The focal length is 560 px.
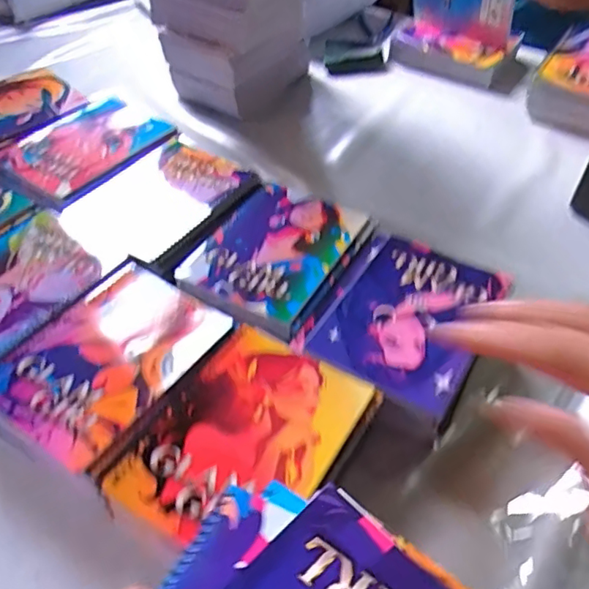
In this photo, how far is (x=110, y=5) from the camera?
3.834ft

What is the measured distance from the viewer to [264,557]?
0.962ft

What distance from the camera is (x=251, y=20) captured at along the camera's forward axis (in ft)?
2.641

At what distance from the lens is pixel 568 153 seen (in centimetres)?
82.4

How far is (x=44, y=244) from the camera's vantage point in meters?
0.647

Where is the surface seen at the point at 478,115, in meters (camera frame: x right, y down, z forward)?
(0.294, -0.283, 0.887)

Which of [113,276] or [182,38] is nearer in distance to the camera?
[113,276]

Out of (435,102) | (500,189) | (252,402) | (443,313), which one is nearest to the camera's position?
(252,402)

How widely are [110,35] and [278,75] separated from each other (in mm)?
370

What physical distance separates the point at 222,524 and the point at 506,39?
0.939 metres

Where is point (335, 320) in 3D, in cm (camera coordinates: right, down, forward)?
(4.2, 2.6, 56.3)

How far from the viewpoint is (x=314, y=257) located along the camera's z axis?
63.2 centimetres

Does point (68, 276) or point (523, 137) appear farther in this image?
point (523, 137)

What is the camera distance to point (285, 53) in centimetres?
93.3

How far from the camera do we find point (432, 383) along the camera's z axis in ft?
1.660

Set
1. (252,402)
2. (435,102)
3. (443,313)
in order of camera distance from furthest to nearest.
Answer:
(435,102) → (443,313) → (252,402)

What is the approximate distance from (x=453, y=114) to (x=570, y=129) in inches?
6.96

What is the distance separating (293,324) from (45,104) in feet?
1.780

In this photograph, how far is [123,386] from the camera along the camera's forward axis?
51.0cm

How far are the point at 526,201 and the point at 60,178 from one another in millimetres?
622

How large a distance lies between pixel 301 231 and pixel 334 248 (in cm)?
4.7

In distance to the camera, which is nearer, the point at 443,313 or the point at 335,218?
the point at 443,313

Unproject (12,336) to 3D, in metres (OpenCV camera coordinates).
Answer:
(-0.278, 0.042, 0.554)
